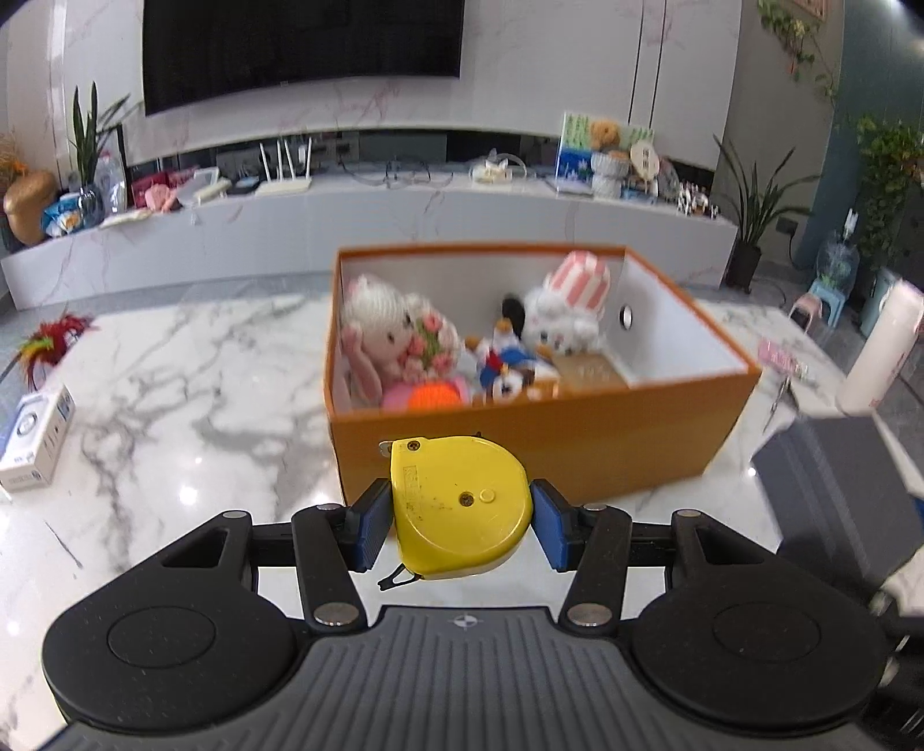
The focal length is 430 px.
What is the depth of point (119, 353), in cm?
39.0
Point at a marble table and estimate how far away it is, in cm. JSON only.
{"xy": [162, 405], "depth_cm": 33.4}
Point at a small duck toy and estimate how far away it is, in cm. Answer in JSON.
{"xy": [509, 361], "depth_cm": 33.5}
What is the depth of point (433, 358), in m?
0.337
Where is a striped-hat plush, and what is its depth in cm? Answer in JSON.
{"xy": [569, 312], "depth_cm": 35.7}
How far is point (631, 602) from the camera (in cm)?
23.1
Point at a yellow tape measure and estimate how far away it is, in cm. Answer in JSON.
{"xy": [459, 509], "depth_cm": 12.2}
